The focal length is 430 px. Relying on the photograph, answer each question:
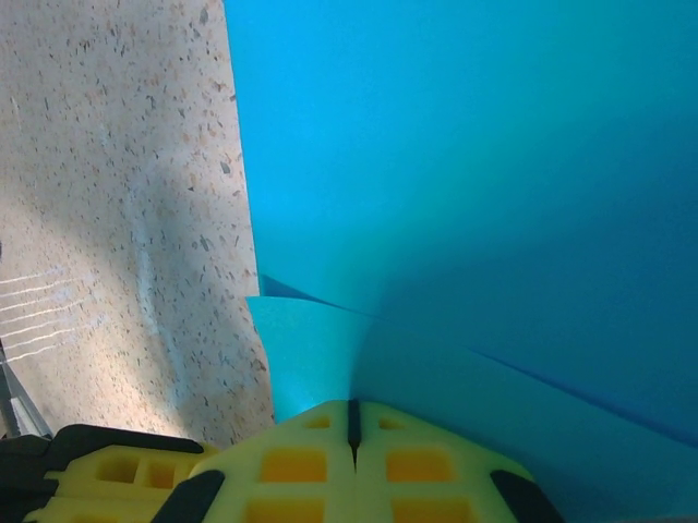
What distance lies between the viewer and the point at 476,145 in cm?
6.2

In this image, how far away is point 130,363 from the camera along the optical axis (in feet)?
0.651

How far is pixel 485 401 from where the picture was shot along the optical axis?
2.78 inches

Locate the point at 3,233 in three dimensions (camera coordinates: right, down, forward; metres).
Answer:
(-0.284, -0.026, 0.346)

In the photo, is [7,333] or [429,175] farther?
[7,333]

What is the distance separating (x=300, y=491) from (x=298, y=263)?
0.163 feet

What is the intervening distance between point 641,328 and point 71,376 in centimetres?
34.5

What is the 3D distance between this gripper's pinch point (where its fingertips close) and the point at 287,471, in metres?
0.025

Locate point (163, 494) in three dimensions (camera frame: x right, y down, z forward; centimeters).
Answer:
(-4.9, 5.9, 11.0)

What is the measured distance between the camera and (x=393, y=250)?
7.6 centimetres

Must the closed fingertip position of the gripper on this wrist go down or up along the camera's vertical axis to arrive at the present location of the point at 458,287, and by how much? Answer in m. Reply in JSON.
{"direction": "up", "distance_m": 0.031}

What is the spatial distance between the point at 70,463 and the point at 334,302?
8.4 centimetres

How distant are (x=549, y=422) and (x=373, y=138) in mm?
54

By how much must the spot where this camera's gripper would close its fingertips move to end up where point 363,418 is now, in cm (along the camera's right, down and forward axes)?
(0.1, -0.6, -1.3)

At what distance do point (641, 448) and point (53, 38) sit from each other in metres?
0.224

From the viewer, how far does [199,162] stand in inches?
4.57

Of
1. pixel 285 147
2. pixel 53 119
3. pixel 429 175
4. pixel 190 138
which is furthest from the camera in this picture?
pixel 53 119

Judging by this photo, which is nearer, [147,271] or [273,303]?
[273,303]

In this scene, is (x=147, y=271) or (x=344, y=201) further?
(x=147, y=271)

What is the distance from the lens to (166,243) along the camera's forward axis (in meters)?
0.142

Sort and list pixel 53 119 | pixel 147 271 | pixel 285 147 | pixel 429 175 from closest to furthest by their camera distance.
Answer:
pixel 429 175 < pixel 285 147 < pixel 147 271 < pixel 53 119

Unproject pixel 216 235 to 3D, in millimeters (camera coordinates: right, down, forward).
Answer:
(-37, -8, 119)

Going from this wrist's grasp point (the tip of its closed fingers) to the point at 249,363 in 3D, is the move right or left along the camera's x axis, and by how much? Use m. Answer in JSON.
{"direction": "left", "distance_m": 0.031}

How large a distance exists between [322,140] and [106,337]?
0.187 metres

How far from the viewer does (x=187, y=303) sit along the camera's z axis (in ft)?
0.464

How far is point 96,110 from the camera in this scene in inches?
6.13

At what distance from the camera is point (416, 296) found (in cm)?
7.6
